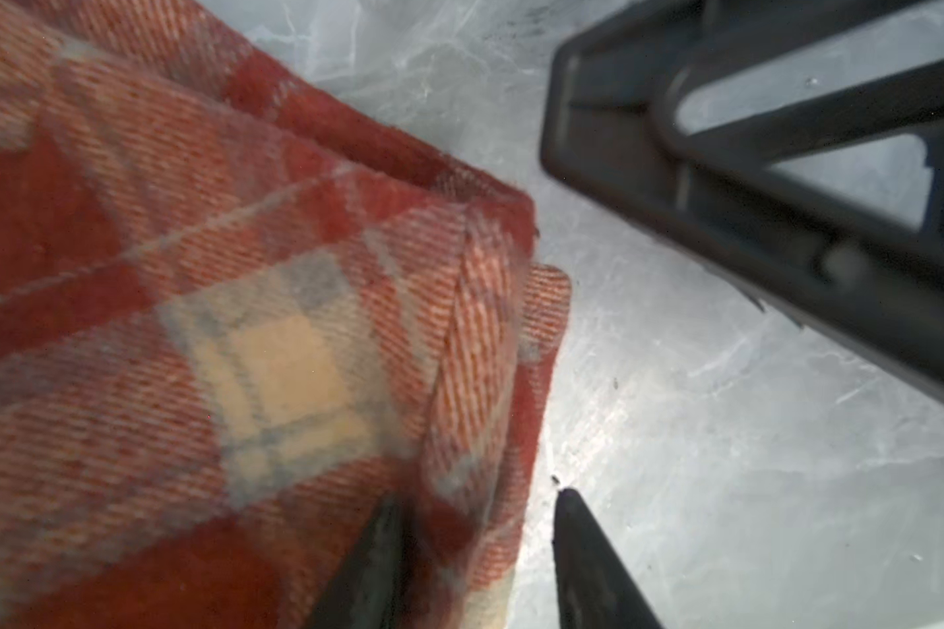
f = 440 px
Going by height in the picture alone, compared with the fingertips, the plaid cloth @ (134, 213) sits higher.
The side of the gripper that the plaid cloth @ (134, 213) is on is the left.
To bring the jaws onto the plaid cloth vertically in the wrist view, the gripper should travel 0.05 metres up.
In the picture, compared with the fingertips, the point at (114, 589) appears lower.
